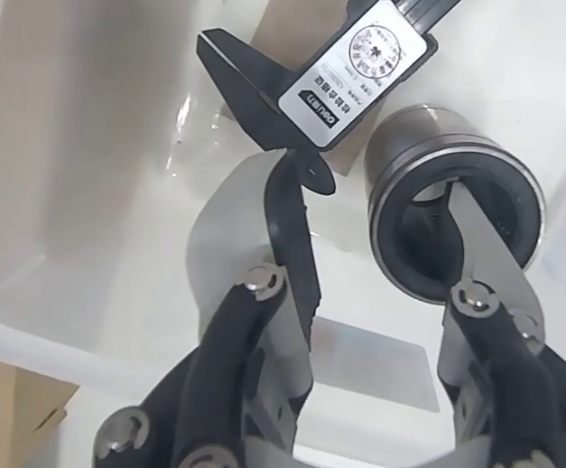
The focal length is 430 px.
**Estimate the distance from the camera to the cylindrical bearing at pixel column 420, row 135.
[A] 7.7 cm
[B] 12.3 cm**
[B] 12.3 cm

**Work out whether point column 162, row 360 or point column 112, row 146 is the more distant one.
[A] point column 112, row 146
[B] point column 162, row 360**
[A] point column 112, row 146

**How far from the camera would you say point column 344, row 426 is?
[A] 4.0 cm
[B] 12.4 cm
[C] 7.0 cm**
[B] 12.4 cm

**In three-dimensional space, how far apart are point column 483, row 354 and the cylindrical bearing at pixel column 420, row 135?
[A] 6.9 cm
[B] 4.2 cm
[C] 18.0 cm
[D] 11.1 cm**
[A] 6.9 cm

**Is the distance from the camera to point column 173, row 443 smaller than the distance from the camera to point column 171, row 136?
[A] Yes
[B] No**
[A] Yes

